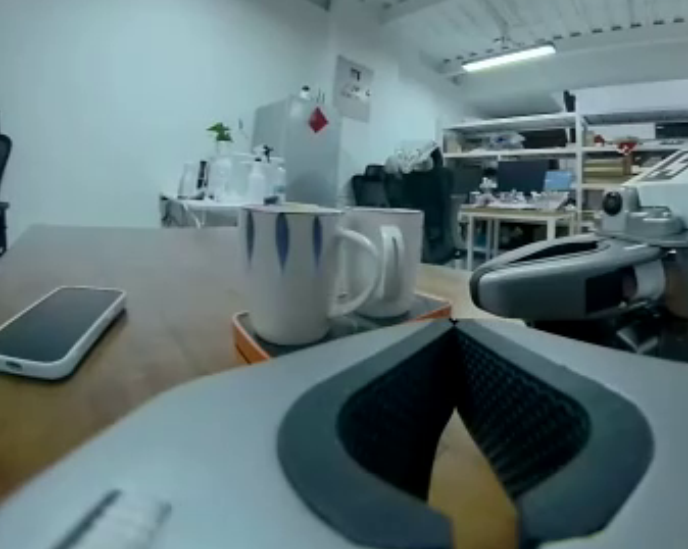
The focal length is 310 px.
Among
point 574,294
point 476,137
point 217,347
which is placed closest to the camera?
point 574,294

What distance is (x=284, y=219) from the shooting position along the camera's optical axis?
20.9 centimetres

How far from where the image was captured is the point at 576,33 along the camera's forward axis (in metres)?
2.118

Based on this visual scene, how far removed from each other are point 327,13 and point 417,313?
3458mm

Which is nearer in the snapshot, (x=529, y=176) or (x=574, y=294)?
(x=574, y=294)

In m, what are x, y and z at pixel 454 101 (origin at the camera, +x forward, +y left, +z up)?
(3.756, -1.510, 2.479)

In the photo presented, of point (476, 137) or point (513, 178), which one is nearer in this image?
point (513, 178)

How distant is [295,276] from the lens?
8.70 inches

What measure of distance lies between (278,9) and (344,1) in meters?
0.735

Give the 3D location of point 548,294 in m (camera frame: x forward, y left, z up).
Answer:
(0.130, -0.095, -0.015)

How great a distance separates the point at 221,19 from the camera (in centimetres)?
201.6

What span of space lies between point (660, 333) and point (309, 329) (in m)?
0.230

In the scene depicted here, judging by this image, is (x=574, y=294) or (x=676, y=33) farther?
(x=676, y=33)

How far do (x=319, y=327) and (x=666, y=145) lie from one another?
396.4 cm

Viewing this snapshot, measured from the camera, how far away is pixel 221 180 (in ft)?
5.020

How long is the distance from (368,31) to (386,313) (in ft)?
11.608

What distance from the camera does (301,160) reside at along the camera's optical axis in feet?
7.158

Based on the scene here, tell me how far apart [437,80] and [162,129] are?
3.366 metres

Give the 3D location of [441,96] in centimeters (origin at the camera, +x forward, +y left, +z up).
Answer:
(358.8, -125.8, 241.2)

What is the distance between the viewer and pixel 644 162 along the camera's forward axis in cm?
216.8

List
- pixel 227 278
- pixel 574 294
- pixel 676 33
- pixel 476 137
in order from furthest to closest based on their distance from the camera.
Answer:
pixel 476 137, pixel 676 33, pixel 227 278, pixel 574 294

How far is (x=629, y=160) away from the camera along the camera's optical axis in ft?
6.890

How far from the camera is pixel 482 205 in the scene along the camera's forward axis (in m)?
2.811
